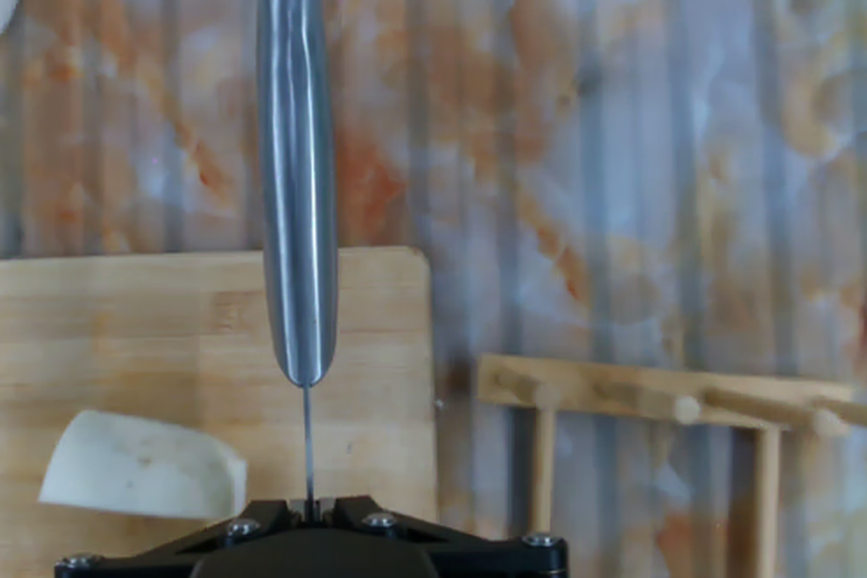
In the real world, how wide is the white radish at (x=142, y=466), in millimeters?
41 mm.

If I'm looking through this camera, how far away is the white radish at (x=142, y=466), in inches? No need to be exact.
13 in.

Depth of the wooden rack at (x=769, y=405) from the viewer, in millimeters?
331 mm.

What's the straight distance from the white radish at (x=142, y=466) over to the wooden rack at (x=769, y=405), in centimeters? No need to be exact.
26 cm.

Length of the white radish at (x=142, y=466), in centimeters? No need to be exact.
8 cm.

